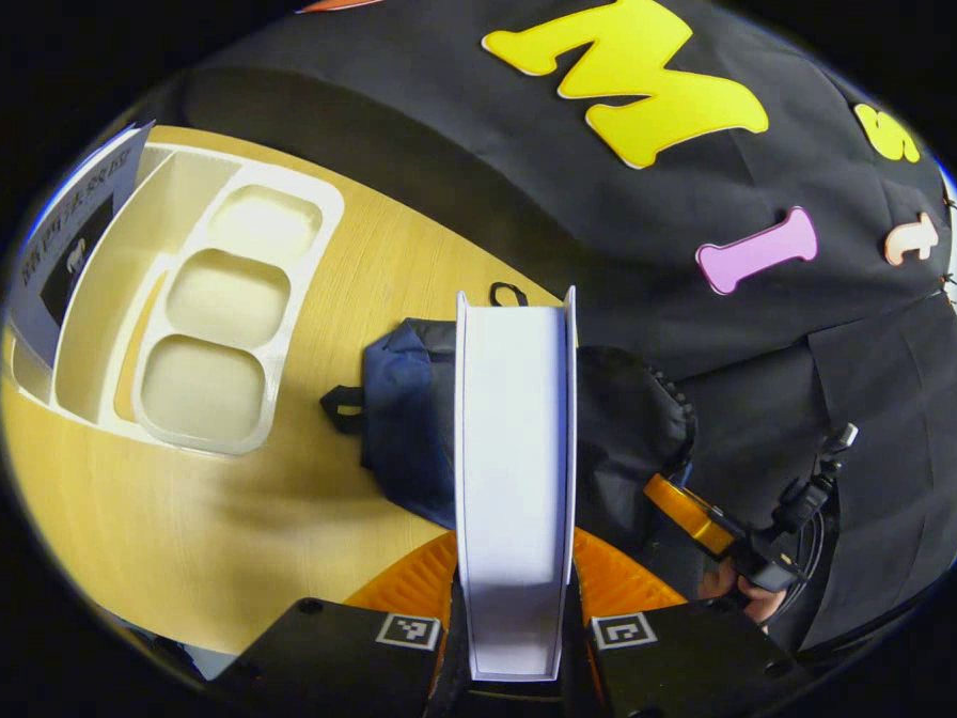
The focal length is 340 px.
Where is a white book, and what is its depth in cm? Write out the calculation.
Pixel: (516, 340)
Edges: (456, 483), (574, 484)
Size in pixels = sqrt((574 - 456)^2 + (484 - 483)^2) = 118 px
True size: about 4.0 cm
Distance from the camera = focal length * true size / size in pixels = 340 * 4.0 / 118 = 11.5 cm
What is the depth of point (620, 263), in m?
0.592
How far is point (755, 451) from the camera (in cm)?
80.1
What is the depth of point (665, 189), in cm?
40.0
